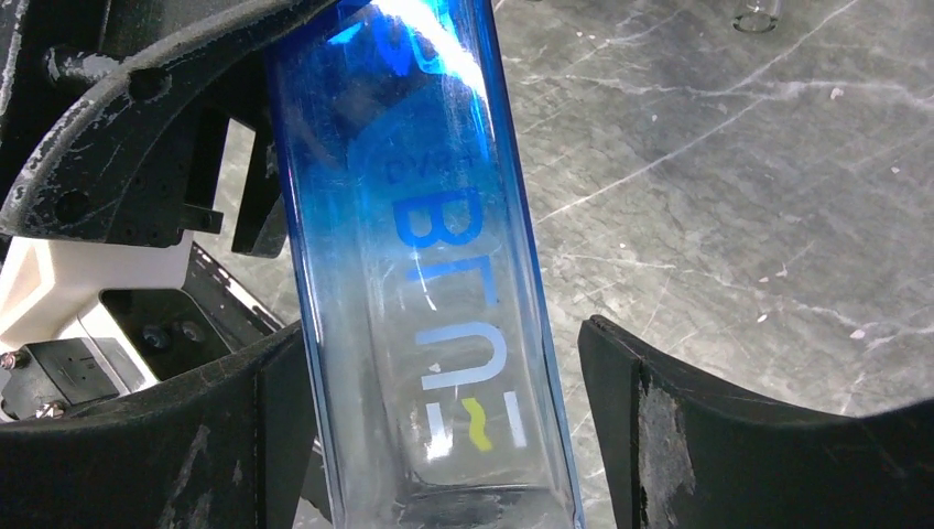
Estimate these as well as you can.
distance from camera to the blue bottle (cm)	11.3
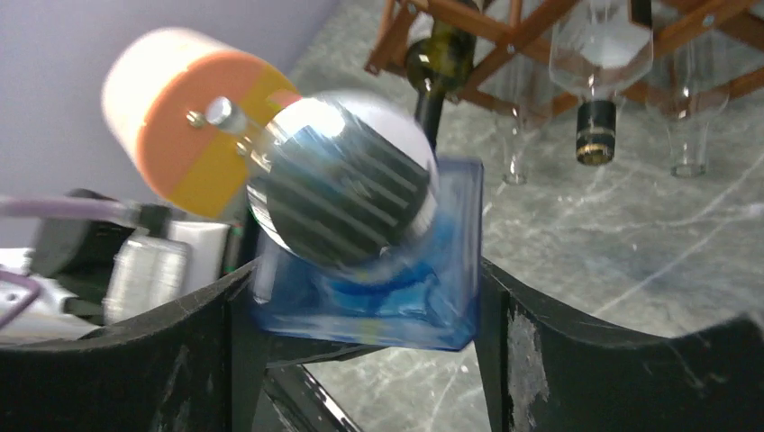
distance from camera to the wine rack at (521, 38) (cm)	36.7
